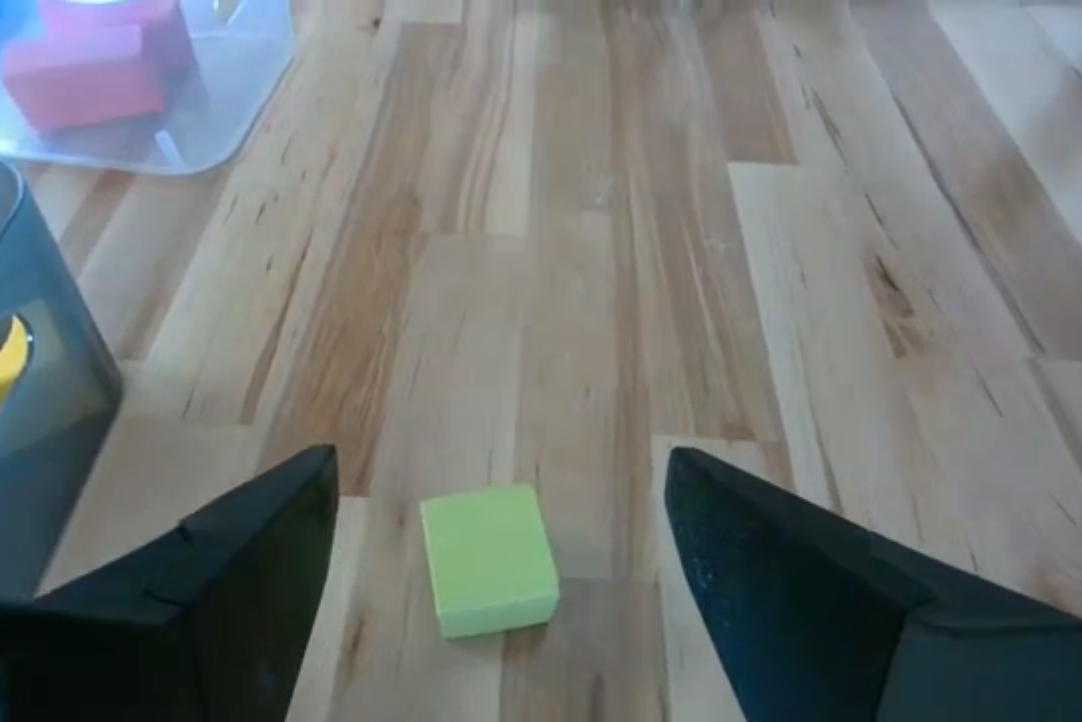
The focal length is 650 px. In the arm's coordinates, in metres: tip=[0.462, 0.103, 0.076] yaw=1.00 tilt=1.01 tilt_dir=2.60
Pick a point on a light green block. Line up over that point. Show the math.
Light green block: at (493, 570)
Where the gripper would land: (509, 595)
Gap right in the image ~ -0.004 m
Gap up in the image ~ 0.006 m
Image right, in the arm's axes = (cos(yaw), sin(yaw)) = (cos(1.00), sin(1.00)) = (0.540, 0.841)
Image up, in the arm's axes = (-sin(yaw), cos(yaw)) = (-0.841, 0.540)
Move = gap right * image right + gap up * image up = -0.004 * (0.540, 0.841) + 0.006 * (-0.841, 0.540) = (-0.007, 0.000) m
New position = tip + move = (0.462, 0.103) + (-0.007, 0.000) = (0.455, 0.103) m
Distance to move = sqrt((-0.007)**2 + 0.000**2) = 0.007 m
Lined up before moving (within 0.02 m)? 0.007 < 0.02, so yes
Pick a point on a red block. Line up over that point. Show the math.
Red block: at (83, 77)
Where the gripper would land: (509, 595)
Gap right in the image ~ -0.176 m
Gap up in the image ~ 0.220 m
Image right, in the arm's axes = (cos(yaw), sin(yaw)) = (cos(1.00), sin(1.00)) = (0.540, 0.841)
Image up, in the arm's axes = (-sin(yaw), cos(yaw)) = (-0.841, 0.540)
Move = gap right * image right + gap up * image up = -0.176 * (0.540, 0.841) + 0.220 * (-0.841, 0.540) = (-0.280, -0.029) m
New position = tip + move = (0.462, 0.103) + (-0.280, -0.029) = (0.182, 0.074) m
Distance to move = sqrt((-0.280)**2 + (-0.029)**2) = 0.281 m
Lined up before moving (within 0.02 m)? 0.281 >= 0.02, so no
